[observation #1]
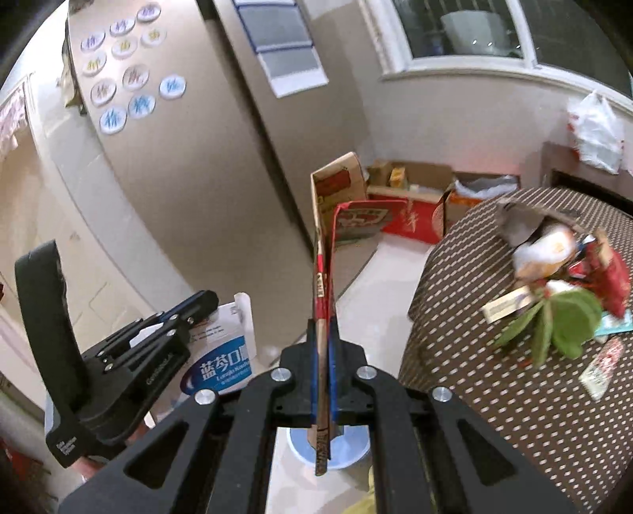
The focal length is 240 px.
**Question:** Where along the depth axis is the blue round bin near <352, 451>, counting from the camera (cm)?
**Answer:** approx. 55.9 cm

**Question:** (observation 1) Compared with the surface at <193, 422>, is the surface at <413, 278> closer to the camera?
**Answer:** nope

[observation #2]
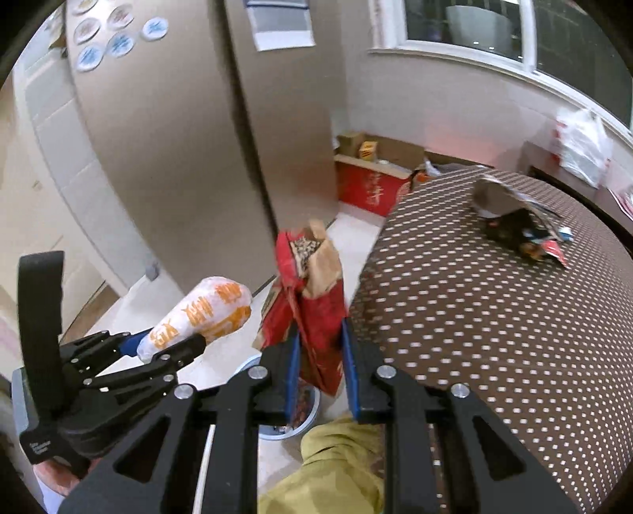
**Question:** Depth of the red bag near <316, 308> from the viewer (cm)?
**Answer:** approx. 10.4 cm

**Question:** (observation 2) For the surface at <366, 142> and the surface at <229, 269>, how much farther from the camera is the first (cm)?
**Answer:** approx. 31.0 cm

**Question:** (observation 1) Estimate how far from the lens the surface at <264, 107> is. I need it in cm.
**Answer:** approx. 63.2 cm

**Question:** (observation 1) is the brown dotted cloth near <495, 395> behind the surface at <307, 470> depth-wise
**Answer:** nope

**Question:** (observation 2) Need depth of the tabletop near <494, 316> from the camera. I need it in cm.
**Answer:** approx. 16.1 cm

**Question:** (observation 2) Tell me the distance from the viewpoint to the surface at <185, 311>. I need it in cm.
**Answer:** approx. 18.4 cm

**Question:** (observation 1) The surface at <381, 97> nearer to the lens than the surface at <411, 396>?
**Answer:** nope

